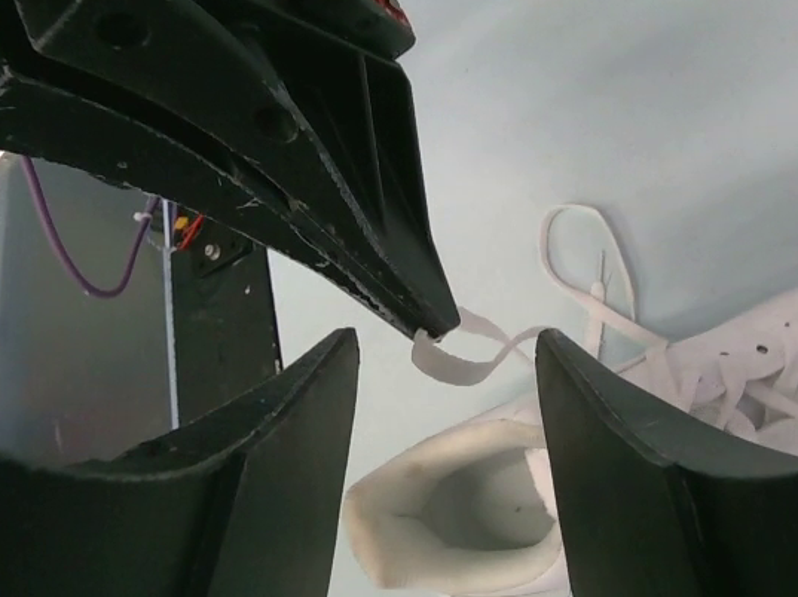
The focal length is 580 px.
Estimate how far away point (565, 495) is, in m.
0.114
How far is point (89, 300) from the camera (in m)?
0.614
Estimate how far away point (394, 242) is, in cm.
15.6
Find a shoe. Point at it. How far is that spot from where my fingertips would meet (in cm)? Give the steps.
Where the fingertips would meet: at (446, 338), depth ≈ 14.9 cm
Shoe: at (455, 517), depth ≈ 28.6 cm
Forward = object depth - fingertip depth = 28.6 - 14.9 = 13.7 cm
Right of the fingertips ≈ 0.3 cm
Down from the fingertips ≈ 10.4 cm
Total distance = √(forward² + right² + down²) = √(13.7² + 0.3² + 10.4²) = 17.2 cm
